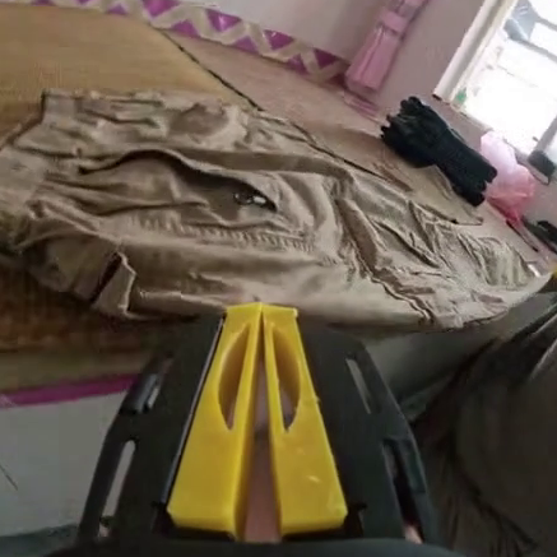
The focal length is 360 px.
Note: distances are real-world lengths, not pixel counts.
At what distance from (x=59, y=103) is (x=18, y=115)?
0.269 ft

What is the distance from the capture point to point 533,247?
1.562m

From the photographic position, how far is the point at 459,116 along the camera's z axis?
2496mm

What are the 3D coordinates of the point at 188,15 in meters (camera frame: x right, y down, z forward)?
(-0.623, -1.889, 2.153)

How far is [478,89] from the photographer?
251.3 centimetres

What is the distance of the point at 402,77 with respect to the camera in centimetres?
279.6

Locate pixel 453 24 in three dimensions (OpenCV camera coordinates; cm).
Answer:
(144.5, -210.6, 237.1)

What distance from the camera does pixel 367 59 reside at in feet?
9.127

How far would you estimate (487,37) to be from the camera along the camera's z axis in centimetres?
229.1

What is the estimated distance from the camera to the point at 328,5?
8.519 ft

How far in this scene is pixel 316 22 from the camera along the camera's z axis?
2.675 m

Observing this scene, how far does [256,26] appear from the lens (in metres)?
2.470

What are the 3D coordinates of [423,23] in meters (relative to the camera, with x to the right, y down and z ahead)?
(1.260, -2.209, 2.545)
